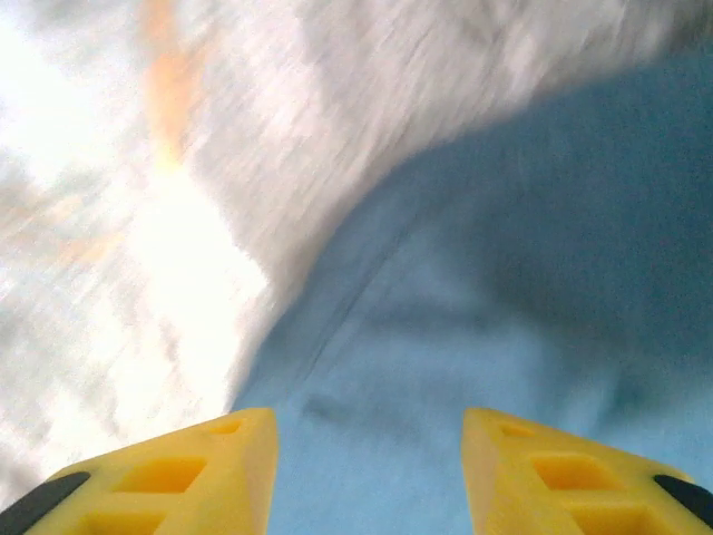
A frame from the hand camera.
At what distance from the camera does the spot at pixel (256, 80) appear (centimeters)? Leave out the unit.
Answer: 8.9
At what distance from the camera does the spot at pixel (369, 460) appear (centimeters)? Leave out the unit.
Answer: 13.6
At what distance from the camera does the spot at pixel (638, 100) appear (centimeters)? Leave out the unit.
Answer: 8.8
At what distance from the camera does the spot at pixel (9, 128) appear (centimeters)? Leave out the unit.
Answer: 9.4
